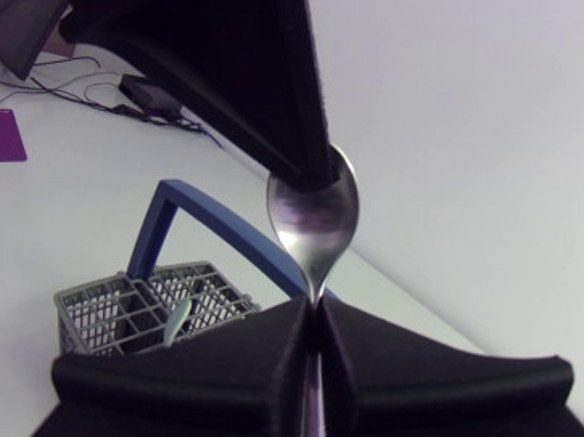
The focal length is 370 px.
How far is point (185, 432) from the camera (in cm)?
3.8
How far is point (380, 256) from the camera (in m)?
0.77
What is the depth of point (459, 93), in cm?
65.4
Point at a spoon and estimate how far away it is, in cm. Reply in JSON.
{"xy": [314, 227], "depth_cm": 11.1}
